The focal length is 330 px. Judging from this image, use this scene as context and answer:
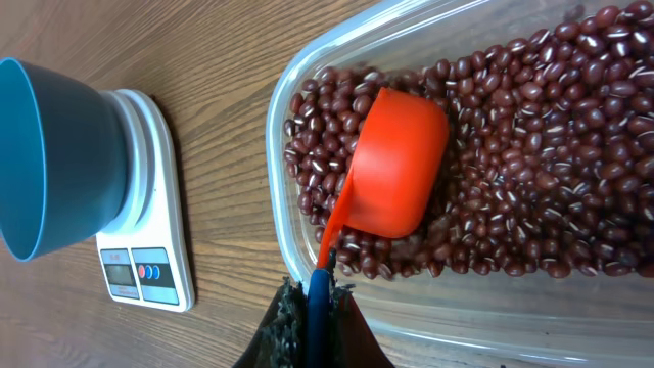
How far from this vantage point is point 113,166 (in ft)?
0.889

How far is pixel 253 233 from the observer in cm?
26.1

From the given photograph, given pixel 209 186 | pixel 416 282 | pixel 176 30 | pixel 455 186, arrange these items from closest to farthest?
1. pixel 455 186
2. pixel 416 282
3. pixel 209 186
4. pixel 176 30

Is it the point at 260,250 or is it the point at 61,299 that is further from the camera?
the point at 61,299

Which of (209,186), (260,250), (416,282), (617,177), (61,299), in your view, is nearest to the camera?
(617,177)

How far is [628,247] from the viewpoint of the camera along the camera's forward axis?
0.355 ft

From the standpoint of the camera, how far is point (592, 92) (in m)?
0.119

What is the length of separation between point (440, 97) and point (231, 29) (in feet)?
0.645

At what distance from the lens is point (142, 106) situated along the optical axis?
30.4 centimetres

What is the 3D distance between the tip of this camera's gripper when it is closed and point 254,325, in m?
0.196

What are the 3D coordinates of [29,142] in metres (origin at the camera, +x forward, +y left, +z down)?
(0.334, 0.301, -0.041)

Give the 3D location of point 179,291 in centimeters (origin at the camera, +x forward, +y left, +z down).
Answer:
(29.6, 13.0, 9.8)

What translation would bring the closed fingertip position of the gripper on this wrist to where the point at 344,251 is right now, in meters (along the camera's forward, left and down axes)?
(0.051, -0.009, -0.004)

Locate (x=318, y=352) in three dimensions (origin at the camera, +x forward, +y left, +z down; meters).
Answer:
(0.071, 0.001, 0.036)

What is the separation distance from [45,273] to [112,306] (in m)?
0.255

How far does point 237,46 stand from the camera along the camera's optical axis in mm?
263

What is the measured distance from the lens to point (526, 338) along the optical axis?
0.516ft

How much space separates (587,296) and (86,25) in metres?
0.570

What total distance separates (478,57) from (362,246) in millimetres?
92

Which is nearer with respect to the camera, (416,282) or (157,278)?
(416,282)

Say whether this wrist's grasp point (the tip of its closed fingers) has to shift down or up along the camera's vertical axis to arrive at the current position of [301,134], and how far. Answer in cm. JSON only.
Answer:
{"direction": "up", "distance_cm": 5.6}

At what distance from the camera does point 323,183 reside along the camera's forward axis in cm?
14.2

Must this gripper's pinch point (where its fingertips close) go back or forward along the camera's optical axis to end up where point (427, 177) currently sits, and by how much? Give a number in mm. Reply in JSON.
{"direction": "forward", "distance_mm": 30}

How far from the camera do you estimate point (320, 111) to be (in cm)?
14.1

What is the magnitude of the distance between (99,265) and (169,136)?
0.808 ft

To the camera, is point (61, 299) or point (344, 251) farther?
point (61, 299)

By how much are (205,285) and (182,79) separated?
0.630 feet
